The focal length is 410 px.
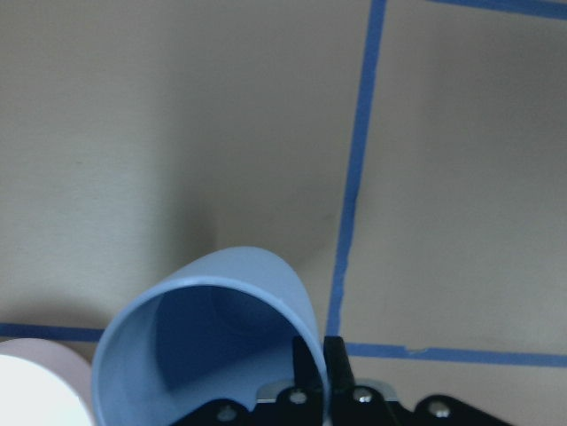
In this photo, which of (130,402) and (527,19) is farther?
(527,19)

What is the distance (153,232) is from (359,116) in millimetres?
159

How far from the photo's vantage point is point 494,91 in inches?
10.90

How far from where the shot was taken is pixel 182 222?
282 mm

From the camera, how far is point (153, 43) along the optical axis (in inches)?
10.14

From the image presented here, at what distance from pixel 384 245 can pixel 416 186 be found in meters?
0.046

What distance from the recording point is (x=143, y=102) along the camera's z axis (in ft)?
0.868

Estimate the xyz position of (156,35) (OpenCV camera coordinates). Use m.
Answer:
(-0.083, -0.109, 0.257)

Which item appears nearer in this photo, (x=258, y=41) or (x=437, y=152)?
(x=258, y=41)

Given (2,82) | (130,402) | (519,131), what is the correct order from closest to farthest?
(130,402)
(2,82)
(519,131)

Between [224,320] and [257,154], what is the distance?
110 mm

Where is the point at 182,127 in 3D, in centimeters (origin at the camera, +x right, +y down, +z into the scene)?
(-7.1, -5.5, 26.9)

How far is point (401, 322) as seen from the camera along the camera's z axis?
0.307 m

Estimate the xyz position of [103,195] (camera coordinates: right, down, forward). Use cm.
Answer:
(-12.5, -1.1, 27.5)

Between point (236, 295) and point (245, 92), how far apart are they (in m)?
0.130

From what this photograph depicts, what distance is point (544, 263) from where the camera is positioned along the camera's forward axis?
305mm

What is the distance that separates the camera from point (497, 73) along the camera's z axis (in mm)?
274

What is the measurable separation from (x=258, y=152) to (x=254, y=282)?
140 millimetres

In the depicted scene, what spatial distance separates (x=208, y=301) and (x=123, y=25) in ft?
0.585

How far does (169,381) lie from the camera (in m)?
0.189

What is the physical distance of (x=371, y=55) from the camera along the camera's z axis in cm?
26.7

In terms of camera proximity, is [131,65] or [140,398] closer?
[140,398]

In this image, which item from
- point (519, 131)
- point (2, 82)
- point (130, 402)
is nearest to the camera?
point (130, 402)
